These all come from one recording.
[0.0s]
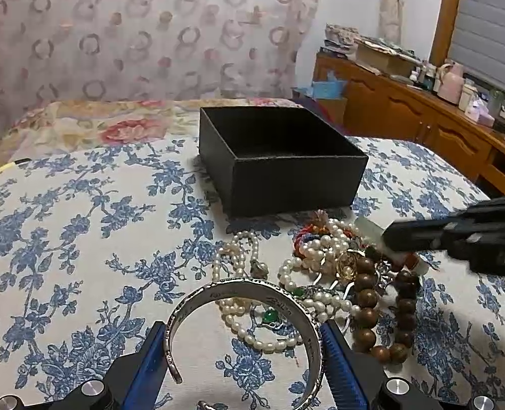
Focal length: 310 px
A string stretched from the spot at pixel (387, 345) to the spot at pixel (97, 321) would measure 187 mm.
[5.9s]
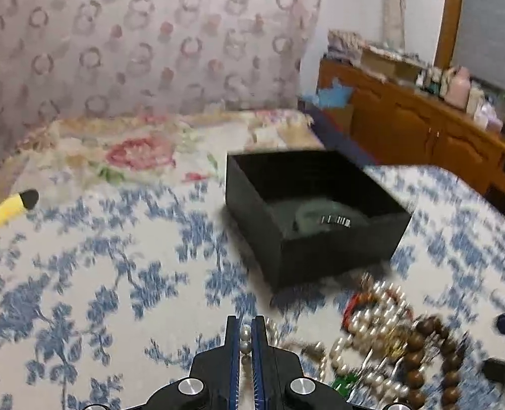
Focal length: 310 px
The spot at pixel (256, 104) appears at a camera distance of 2171 mm.
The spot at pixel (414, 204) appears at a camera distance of 368 mm.
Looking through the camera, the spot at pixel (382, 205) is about 276 mm away.
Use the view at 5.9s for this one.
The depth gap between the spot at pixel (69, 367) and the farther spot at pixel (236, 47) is 1742 mm.
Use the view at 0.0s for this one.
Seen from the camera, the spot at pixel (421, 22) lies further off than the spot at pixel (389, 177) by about 1263 mm.
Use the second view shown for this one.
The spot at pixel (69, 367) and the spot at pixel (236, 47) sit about 2100 mm from each other.
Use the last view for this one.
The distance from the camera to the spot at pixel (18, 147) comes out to 975 mm.
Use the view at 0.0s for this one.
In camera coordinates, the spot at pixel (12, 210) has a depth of 238 mm.
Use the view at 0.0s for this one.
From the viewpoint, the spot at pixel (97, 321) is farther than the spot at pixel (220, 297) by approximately 37 mm.
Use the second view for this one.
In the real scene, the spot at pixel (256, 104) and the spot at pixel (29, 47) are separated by 1625 mm, point to point.
